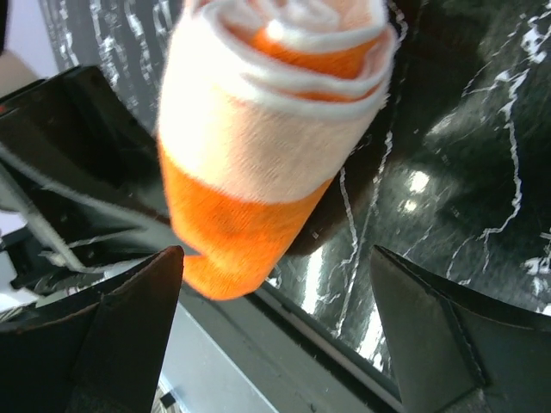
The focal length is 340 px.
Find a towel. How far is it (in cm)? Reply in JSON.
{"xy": [274, 89], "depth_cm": 10.1}
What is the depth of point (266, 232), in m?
0.160
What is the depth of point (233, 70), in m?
0.098
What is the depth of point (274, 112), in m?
0.104
